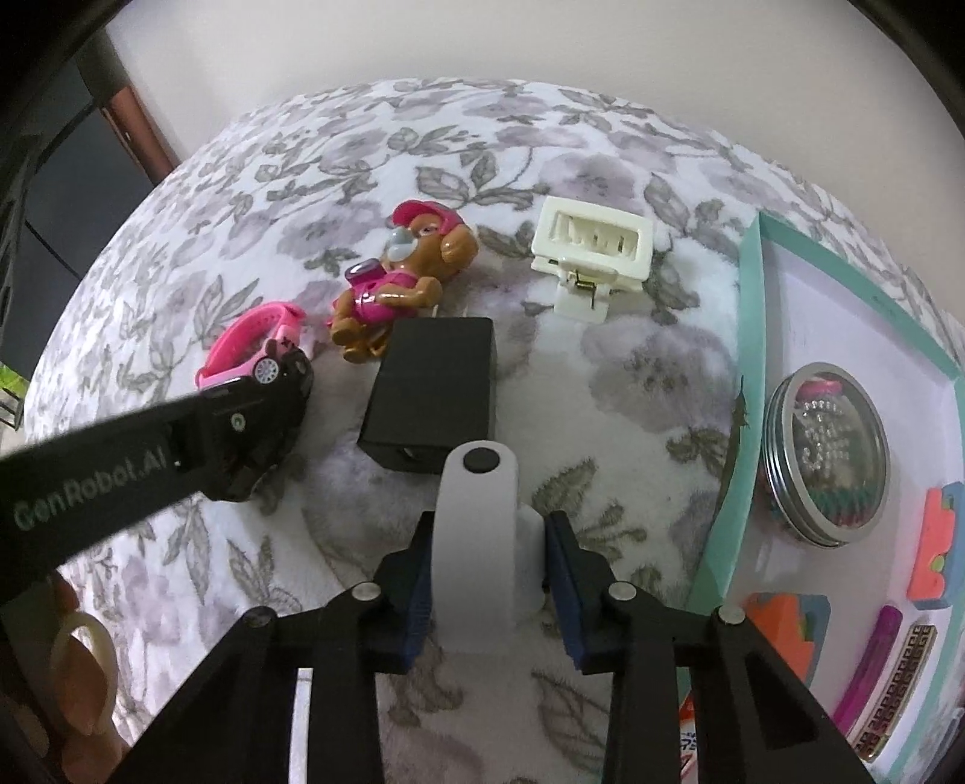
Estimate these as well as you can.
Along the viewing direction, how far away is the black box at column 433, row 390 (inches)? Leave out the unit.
4.6
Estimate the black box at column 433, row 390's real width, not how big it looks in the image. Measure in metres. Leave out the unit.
0.040
